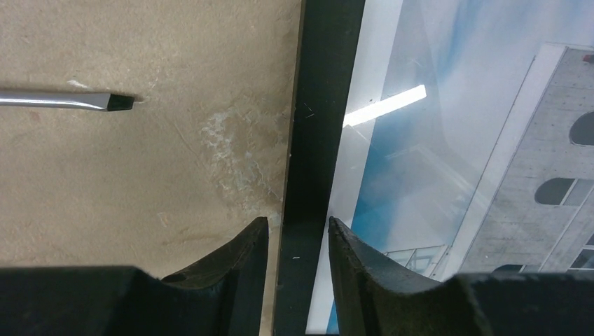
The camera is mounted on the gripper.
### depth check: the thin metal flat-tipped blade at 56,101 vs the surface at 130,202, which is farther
the surface at 130,202

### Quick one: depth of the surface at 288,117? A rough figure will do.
5 inches

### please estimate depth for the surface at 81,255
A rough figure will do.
7 inches

